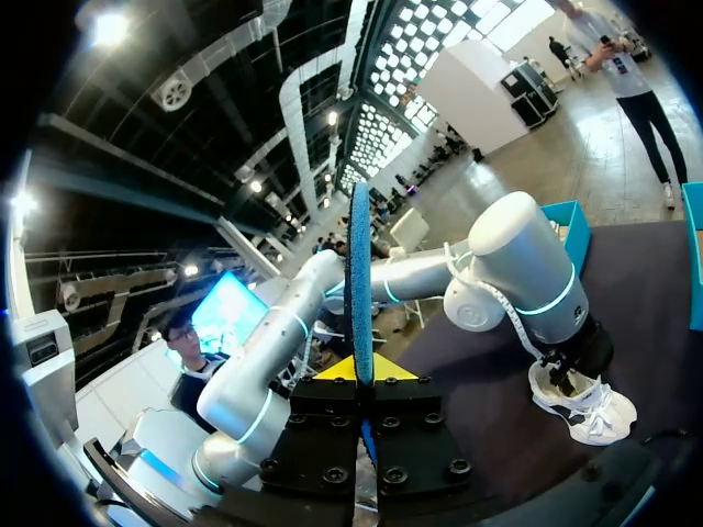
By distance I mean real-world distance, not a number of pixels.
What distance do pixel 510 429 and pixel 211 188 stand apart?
695.2 centimetres

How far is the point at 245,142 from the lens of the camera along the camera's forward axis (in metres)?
4.714

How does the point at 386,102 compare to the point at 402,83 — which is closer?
the point at 402,83

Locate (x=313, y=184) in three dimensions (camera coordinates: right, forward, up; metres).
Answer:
(-1.862, 7.537, 2.962)

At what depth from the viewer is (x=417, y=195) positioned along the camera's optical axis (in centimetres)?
716.2

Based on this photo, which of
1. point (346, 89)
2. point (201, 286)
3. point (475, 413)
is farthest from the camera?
point (201, 286)

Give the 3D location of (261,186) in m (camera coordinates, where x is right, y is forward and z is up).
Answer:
(-3.311, 6.421, 2.645)

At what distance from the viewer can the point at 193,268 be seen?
19.523 feet

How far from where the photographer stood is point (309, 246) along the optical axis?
7.499 metres

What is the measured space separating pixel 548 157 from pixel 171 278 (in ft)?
30.600

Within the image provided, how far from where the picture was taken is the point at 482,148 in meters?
5.103

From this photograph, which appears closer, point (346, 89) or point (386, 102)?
point (346, 89)

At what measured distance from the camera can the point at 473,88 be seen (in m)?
3.743

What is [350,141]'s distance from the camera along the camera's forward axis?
7.553 metres

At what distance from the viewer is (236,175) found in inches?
211.88

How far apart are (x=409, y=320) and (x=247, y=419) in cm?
265.7

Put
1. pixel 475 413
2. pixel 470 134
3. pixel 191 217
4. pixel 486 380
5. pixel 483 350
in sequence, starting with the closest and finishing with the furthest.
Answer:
pixel 475 413 < pixel 486 380 < pixel 483 350 < pixel 191 217 < pixel 470 134

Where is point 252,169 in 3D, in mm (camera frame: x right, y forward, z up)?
(-3281, 5576, 2867)

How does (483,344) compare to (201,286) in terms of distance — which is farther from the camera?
(201,286)

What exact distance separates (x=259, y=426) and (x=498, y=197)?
390.3cm

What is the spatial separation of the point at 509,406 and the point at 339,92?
7.747m

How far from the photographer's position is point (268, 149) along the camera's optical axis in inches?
214.47

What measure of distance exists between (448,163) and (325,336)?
6.750m
